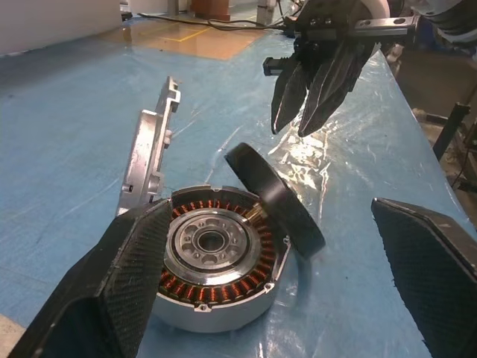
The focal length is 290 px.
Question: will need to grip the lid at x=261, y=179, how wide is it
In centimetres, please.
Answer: Close to 2.0 centimetres.

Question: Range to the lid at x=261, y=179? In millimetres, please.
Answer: I'd estimate 176 millimetres.

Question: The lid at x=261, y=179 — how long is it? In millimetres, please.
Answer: Approximately 83 millimetres.

